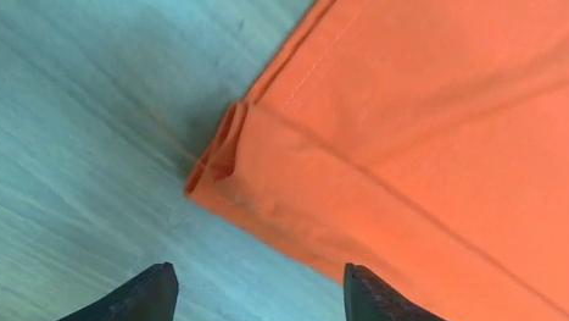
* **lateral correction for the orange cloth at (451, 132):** Right.
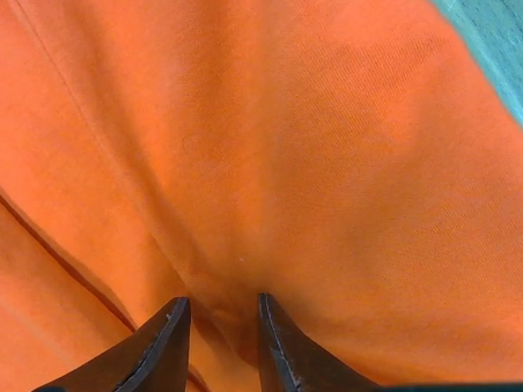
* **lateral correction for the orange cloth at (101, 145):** Left.
